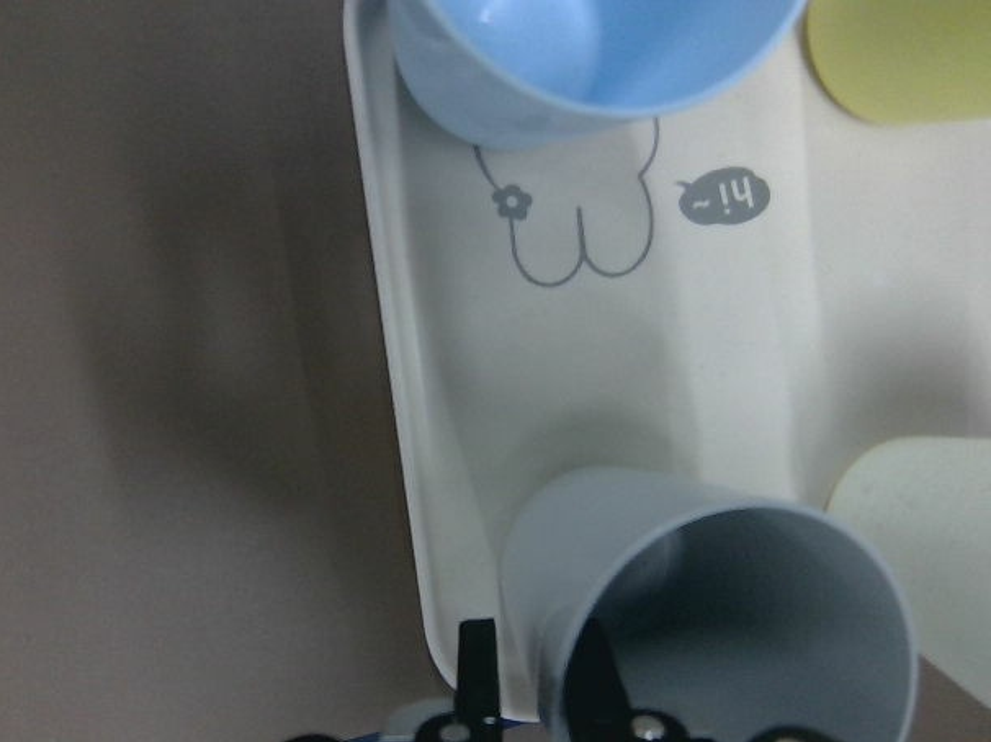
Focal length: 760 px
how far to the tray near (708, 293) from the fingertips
12.2 cm
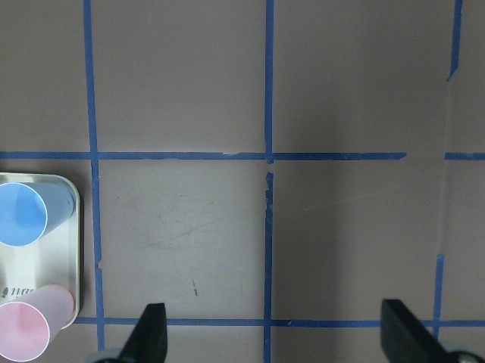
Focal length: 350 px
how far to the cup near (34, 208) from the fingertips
42.0 cm
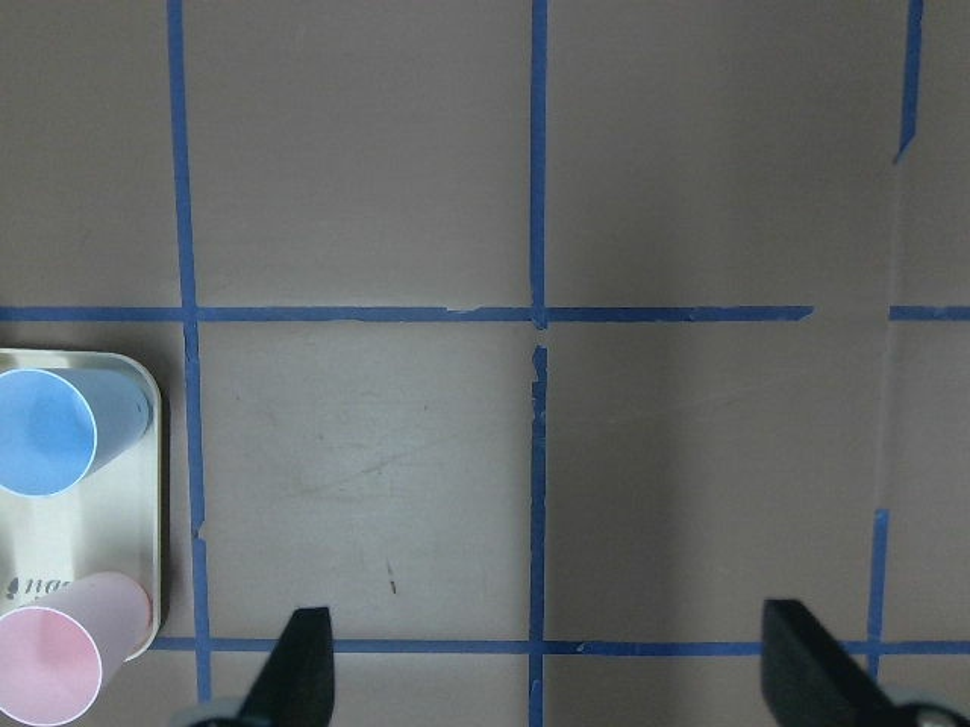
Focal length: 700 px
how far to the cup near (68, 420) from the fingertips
42.5 cm
